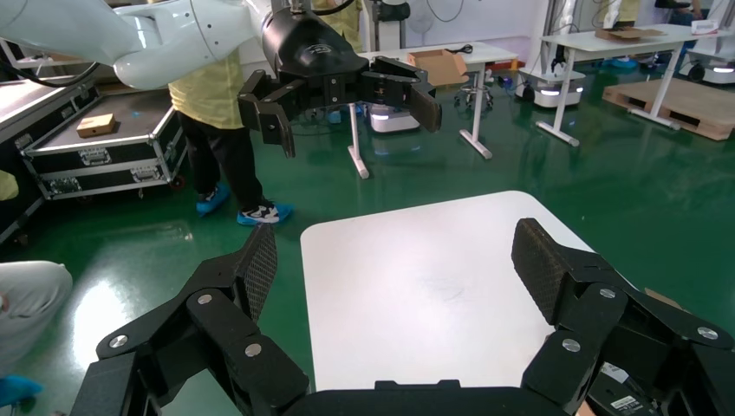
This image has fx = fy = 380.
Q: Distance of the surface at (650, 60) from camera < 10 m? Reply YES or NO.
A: YES
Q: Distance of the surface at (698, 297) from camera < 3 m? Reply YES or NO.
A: YES
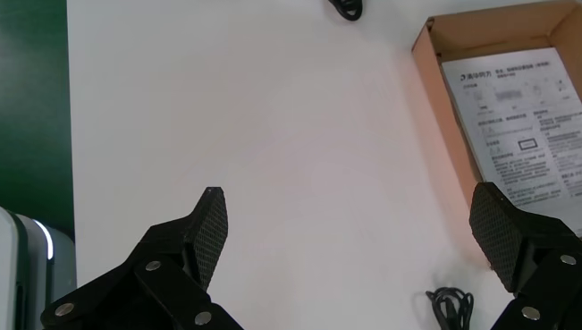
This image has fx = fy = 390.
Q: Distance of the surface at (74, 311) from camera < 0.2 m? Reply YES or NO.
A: YES
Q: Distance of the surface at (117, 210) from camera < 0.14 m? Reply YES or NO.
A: NO
